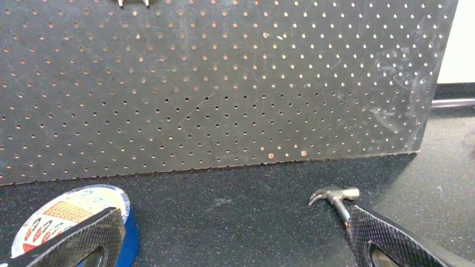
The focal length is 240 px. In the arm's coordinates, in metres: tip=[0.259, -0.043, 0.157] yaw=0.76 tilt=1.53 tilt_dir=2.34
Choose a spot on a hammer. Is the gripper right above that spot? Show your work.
Hammer: at (338, 199)
Spot straight below the gripper: below the image
Offset right in the image ≈ 0.122 m
Offset up in the image ≈ 0.145 m
Image right, in the arm's axes = (cos(yaw), sin(yaw)) = (cos(0.76), sin(0.76)) = (0.725, 0.689)
Image up, in the arm's axes = (-sin(yaw), cos(yaw)) = (-0.689, 0.725)
Move = offset right · image right + offset up · image up = 0.122 · (0.725, 0.689) + 0.145 · (-0.689, 0.725) = (-0.011, 0.189) m
New position = tip + move = (0.259, -0.043) + (-0.011, 0.189) = (0.248, 0.146) m
Distance to move = √((-0.011)² + 0.189²) = 0.189 m
Lined up (within 0.02 m)? 0.189 ≥ 0.02, so no
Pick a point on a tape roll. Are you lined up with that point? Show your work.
Tape roll: at (67, 218)
Spot straight below the gripper: below the image
Offset right in the image ≈ -0.161 m
Offset up in the image ≈ 0.084 m
Image right, in the arm's axes = (cos(yaw), sin(yaw)) = (cos(0.76), sin(0.76)) = (0.725, 0.689)
Image up, in the arm's axes = (-sin(yaw), cos(yaw)) = (-0.689, 0.725)
Move = offset right · image right + offset up · image up = -0.161 · (0.725, 0.689) + 0.084 · (-0.689, 0.725) = (-0.175, -0.050) m
New position = tip + move = (0.259, -0.043) + (-0.175, -0.050) = (0.084, -0.093) m
Distance to move = √((-0.175)² + (-0.050)²) = 0.182 m
Lined up (within 0.02 m)? 0.182 ≥ 0.02, so no
